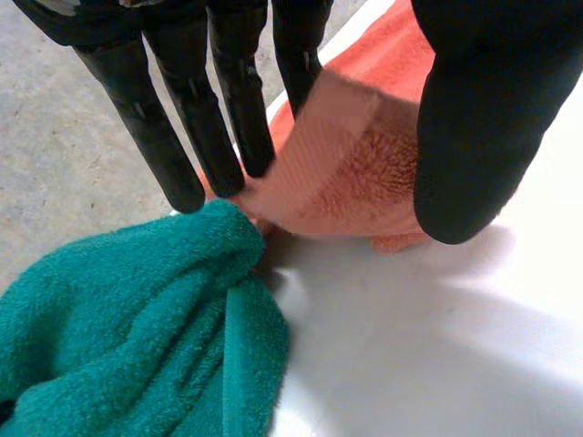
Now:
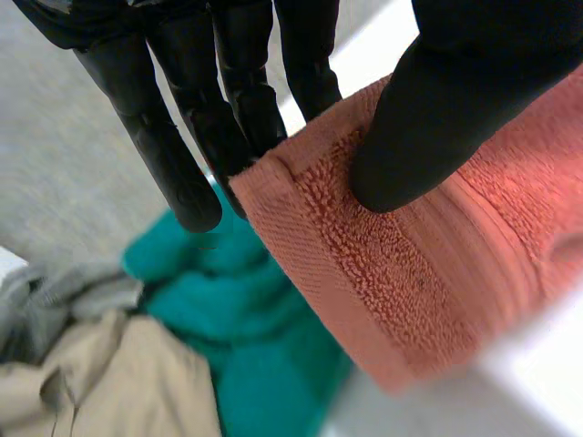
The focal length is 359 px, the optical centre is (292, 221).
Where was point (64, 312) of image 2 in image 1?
out of view
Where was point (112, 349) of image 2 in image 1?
out of view
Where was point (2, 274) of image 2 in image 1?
out of view
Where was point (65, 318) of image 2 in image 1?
out of view
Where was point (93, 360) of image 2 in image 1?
out of view
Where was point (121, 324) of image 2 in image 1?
out of view
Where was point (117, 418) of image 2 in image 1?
out of view
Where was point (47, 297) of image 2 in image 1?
out of view
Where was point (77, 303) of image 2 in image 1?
out of view
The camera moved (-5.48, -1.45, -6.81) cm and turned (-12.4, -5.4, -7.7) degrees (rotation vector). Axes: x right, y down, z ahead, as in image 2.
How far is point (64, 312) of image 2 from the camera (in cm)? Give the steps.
Match in image 1: out of view, so can't triangulate
Depth by eye ≈ 32.1 cm
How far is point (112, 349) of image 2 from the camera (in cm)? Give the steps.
Match in image 1: out of view, so can't triangulate
Depth by eye ≈ 28.5 cm
